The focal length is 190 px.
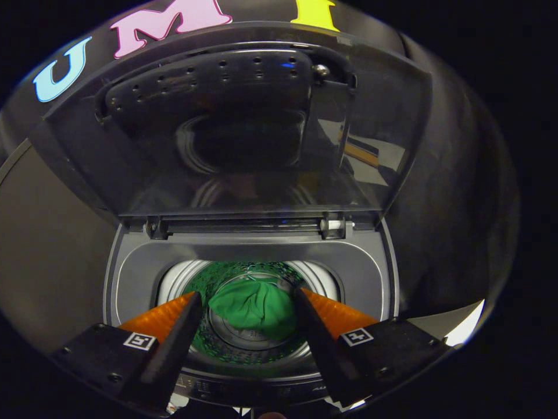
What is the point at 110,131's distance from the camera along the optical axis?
97 mm

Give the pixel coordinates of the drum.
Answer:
(174, 279)

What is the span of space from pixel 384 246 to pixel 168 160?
0.255 meters

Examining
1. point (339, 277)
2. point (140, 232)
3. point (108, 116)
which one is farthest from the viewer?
point (339, 277)

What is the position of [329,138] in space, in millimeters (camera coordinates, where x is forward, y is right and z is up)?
(134, 40, 62)

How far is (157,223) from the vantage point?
0.663 ft

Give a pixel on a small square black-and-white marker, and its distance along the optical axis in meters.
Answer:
(139,341), 0.048 meters

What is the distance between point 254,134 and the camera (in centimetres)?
12.8

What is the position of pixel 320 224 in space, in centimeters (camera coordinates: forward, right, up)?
(22.1, 4.9, -2.0)

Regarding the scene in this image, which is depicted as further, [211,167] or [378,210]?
[378,210]

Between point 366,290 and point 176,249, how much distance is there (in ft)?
0.819

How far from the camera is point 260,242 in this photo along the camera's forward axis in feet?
0.686

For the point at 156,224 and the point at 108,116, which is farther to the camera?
the point at 156,224

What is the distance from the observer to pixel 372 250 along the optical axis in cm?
20.8

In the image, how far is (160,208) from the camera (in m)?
0.185

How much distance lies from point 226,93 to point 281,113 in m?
0.039

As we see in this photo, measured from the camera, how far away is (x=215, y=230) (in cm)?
21.4

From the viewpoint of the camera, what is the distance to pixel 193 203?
0.184 m

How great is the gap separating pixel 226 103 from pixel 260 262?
211mm
